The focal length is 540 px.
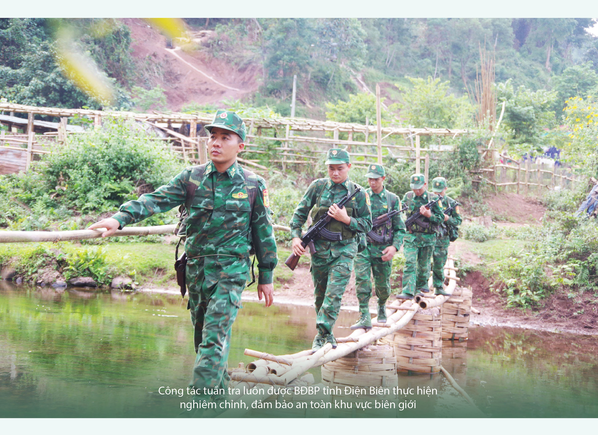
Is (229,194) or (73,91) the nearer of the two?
(229,194)

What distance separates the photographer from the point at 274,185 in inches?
738

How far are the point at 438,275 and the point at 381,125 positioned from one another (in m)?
16.4

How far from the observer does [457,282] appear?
13094 mm

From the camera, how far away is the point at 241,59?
39.6 meters

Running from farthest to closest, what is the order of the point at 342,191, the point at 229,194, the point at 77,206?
the point at 77,206
the point at 342,191
the point at 229,194

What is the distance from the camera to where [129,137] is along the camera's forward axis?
16391 millimetres

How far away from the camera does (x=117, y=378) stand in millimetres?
6238

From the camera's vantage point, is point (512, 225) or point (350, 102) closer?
point (512, 225)

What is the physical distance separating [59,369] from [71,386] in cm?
68

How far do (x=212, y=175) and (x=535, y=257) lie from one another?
1047cm

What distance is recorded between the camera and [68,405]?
204 inches

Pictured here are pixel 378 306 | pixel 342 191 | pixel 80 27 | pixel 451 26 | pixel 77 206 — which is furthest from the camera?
pixel 451 26

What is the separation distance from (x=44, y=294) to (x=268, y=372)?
29.5 feet

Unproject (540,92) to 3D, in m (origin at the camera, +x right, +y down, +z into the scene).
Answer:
(11.08, -5.74, 24.86)

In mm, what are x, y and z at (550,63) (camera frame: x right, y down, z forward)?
(16413, -10083, 35406)

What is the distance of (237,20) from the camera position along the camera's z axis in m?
38.5

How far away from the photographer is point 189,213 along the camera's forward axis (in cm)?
363

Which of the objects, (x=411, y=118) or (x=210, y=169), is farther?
(x=411, y=118)

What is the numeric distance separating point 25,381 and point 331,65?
33.0 metres

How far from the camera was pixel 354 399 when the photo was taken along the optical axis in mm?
5730

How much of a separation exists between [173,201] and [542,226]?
1386 cm

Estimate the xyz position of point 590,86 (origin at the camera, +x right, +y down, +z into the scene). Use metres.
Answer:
(11.76, -5.29, 21.88)
